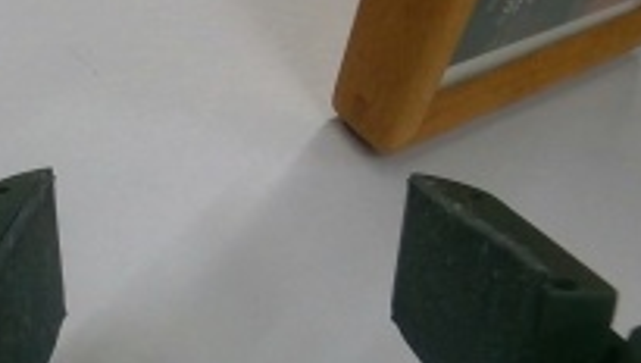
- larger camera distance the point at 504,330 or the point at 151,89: the point at 151,89
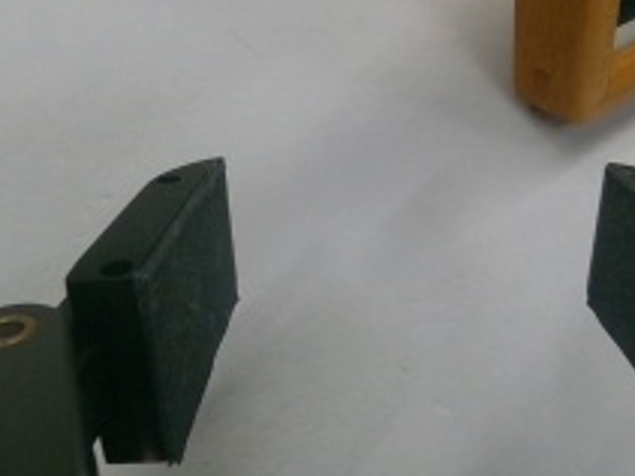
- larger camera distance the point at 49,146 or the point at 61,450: the point at 49,146
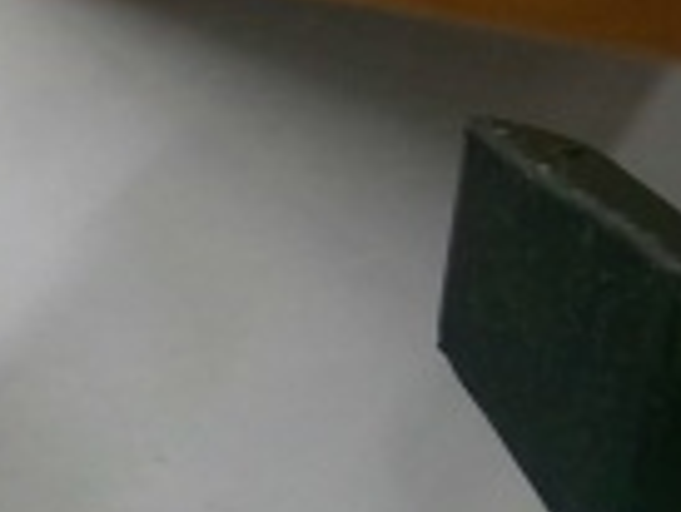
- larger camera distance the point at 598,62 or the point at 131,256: the point at 598,62
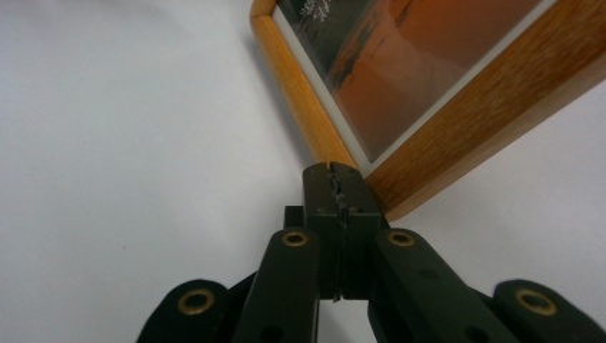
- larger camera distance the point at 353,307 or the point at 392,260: the point at 353,307
